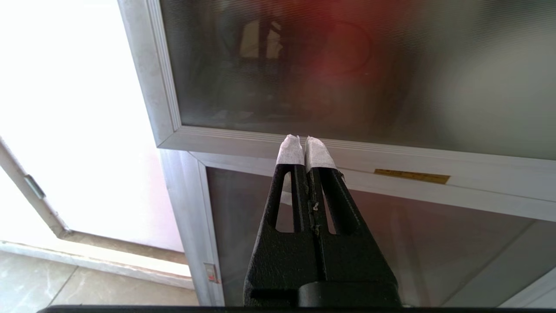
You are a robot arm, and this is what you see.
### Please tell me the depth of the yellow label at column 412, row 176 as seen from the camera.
387 mm.

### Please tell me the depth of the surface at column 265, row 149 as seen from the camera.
405 mm.

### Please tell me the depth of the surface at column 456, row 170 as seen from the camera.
370 mm.

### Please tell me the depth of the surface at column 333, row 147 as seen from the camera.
384 mm.

